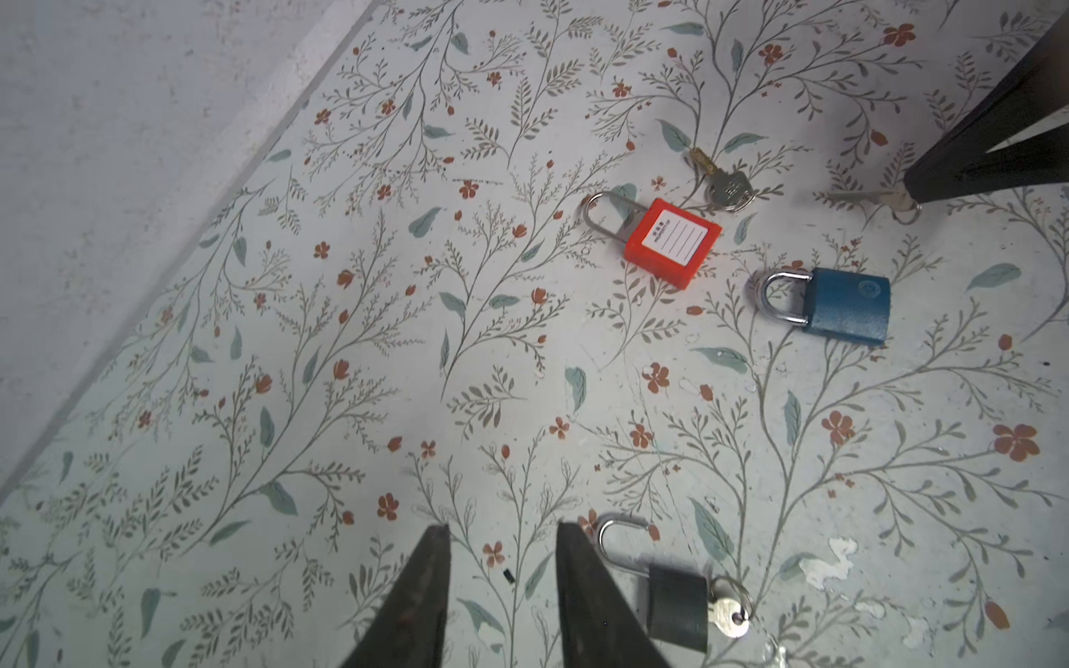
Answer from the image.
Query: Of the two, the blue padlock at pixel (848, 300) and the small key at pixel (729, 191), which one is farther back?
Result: The small key
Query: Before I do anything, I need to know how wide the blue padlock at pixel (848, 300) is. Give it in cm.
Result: 3.7 centimeters
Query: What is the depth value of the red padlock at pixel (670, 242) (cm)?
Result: 23.7 centimeters
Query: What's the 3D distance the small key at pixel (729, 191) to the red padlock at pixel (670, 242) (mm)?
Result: 60 millimeters
